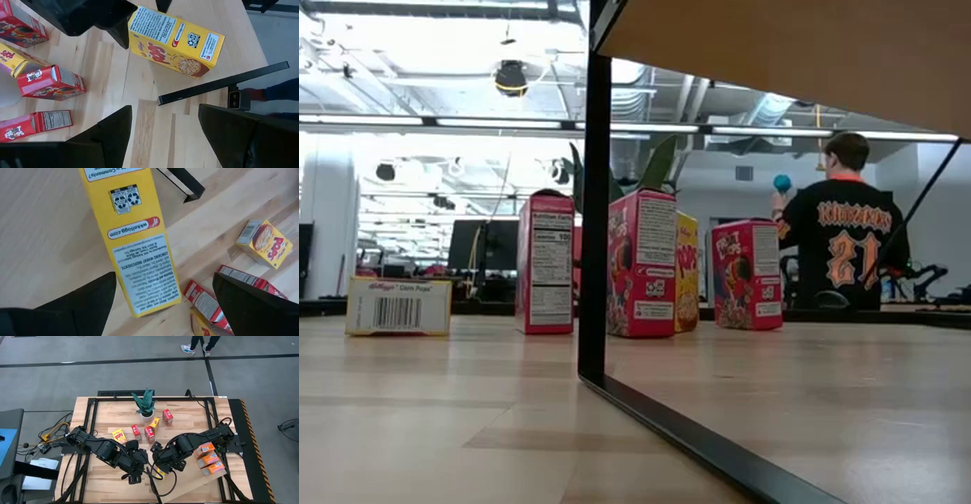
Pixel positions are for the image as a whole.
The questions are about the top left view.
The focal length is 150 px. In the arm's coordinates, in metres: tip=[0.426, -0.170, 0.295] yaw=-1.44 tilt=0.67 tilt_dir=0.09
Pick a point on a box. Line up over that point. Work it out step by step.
Box: at (175, 40)
Going straight down, the gripper lands at: (152, 128)
Error right in the image ≈ 0.023 m
Error up in the image ≈ 0.098 m
Image right, in the arm's axes = (cos(yaw), sin(yaw)) = (cos(-1.44), sin(-1.44)) = (0.130, -0.991)
Image up, in the arm's axes = (-sin(yaw), cos(yaw)) = (0.991, 0.130)
Move = error right × image right + error up × image up = 0.023 × (0.130, -0.991) + 0.098 × (0.991, 0.130) = (0.100, -0.010) m
Goal = tip + move = (0.426, -0.170) + (0.100, -0.010) = (0.526, -0.180) m
Length of the move = √(0.100² + (-0.010)²) = 0.100 m
Lined up already (within 0.02 m)? 0.100 ≥ 0.02, so no
